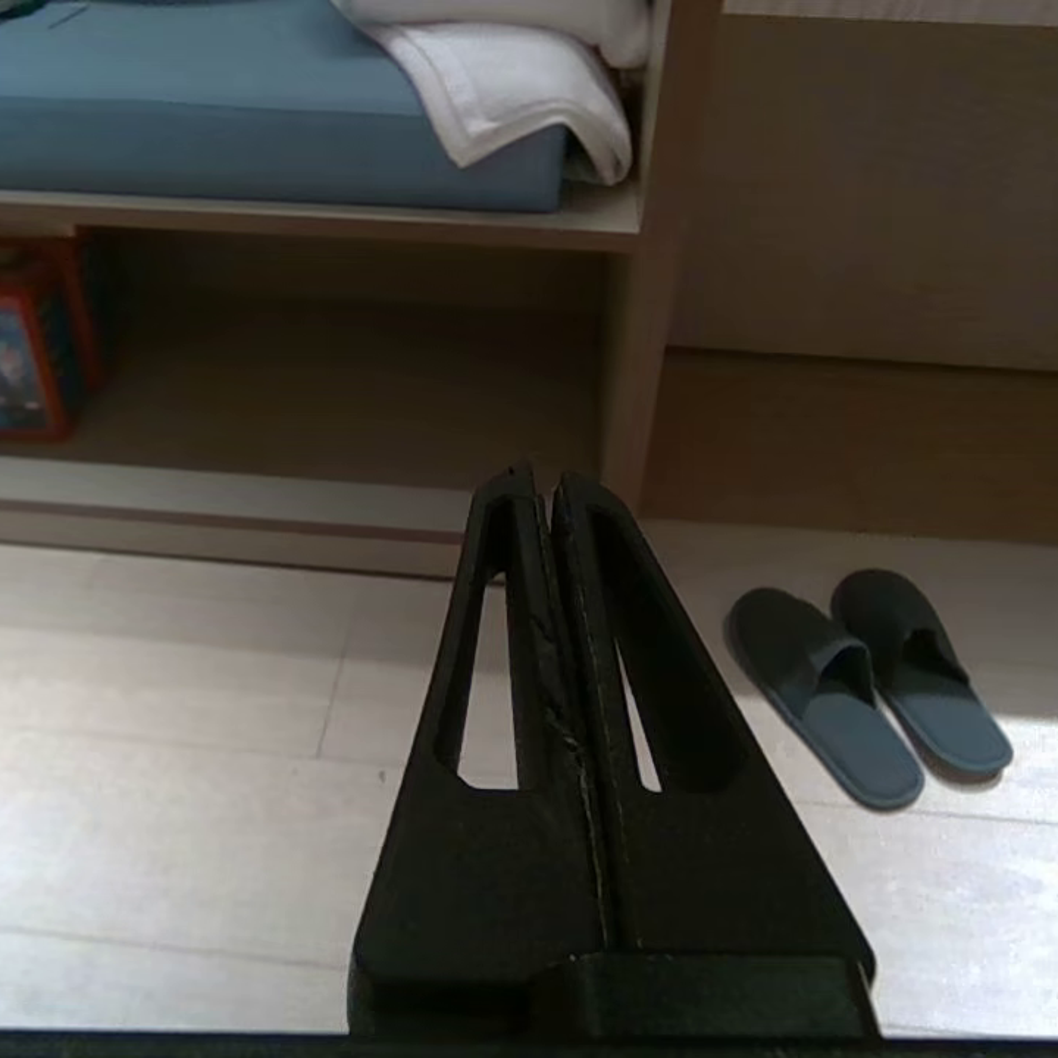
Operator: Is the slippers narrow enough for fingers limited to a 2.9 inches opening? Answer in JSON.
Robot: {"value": false}
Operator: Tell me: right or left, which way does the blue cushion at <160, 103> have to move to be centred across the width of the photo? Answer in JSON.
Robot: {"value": "right"}
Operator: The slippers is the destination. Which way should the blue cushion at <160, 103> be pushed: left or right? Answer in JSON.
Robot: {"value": "right"}
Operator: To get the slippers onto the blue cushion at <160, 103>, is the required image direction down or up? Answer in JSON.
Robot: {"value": "up"}
